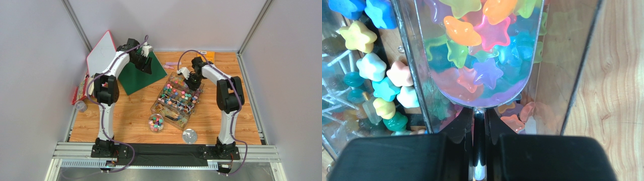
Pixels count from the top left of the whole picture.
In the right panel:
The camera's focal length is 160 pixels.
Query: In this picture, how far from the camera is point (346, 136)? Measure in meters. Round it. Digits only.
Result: 0.17
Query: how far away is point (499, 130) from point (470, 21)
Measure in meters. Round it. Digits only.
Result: 0.06
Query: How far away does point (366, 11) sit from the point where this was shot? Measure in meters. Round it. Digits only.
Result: 0.11
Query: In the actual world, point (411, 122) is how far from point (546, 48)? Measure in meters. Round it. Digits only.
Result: 0.15
